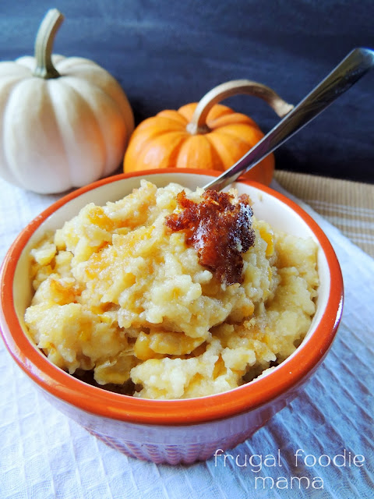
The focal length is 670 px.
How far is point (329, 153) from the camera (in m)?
0.38
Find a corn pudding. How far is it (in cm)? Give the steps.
Pixel: (170, 292)
Edge pixels: (32, 299), (317, 288)
Size in the image = sqrt((317 - 32)^2 + (299 - 288)^2) = 285 px
Physical size: about 9.2 cm
Distance from the camera = focal length * physical size / size in the image = 670 * 9.2 / 285 = 21.6 cm
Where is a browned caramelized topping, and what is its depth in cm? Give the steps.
Pixel: (216, 231)
Edge pixels: (184, 191), (242, 280)
Size in the image = sqrt((242 - 184)^2 + (280 - 191)^2) = 106 px
Physical size: about 3.4 cm
Distance from the camera = focal length * physical size / size in the image = 670 * 3.4 / 106 = 21.5 cm
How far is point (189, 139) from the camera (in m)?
0.33
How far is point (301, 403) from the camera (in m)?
0.24
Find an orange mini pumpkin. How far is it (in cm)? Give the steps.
Pixel: (203, 134)
Edge pixels: (125, 153), (292, 106)
Size in the image = sqrt((292 - 125)^2 + (153 - 106)^2) = 173 px
Physical size: about 8.5 cm
Distance from the camera = focal length * physical size / size in the image = 670 * 8.5 / 173 = 32.9 cm
